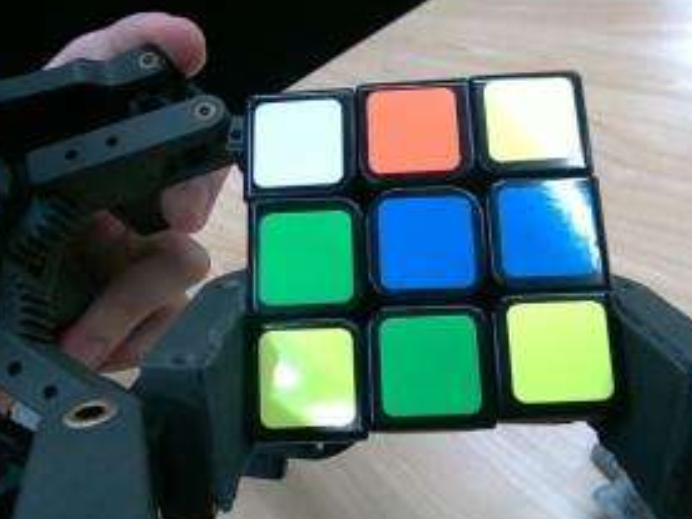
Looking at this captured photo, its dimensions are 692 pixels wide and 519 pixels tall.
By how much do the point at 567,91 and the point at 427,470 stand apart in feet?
0.538

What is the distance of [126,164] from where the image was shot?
13.4cm

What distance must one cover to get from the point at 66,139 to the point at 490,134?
114 millimetres

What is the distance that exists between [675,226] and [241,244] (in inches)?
9.94

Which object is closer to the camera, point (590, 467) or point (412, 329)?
point (412, 329)

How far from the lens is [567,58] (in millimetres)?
402

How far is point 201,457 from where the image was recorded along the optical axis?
0.070 metres

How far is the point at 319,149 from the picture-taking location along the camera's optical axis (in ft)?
0.305

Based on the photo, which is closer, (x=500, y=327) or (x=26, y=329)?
(x=500, y=327)

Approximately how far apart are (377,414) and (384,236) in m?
0.028

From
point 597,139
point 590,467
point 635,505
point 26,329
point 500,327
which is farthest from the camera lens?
point 597,139

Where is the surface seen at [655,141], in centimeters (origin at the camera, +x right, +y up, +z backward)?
(17.9, 6.8, -30.6)

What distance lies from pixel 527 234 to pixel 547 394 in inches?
1.00

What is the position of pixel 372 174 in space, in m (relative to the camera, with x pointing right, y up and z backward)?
(0.005, 0.014, -0.091)

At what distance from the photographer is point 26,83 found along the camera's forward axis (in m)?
0.141

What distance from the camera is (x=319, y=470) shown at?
8.93 inches

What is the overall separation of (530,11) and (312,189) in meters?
0.471

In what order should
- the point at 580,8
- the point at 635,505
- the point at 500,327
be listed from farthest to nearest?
the point at 580,8 → the point at 635,505 → the point at 500,327

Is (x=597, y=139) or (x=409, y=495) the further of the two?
(x=597, y=139)

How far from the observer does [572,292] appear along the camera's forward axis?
84 millimetres

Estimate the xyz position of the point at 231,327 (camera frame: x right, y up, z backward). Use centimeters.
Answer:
(-1.7, -1.0, -8.1)

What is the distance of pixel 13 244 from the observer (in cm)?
13.4

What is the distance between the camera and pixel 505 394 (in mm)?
81
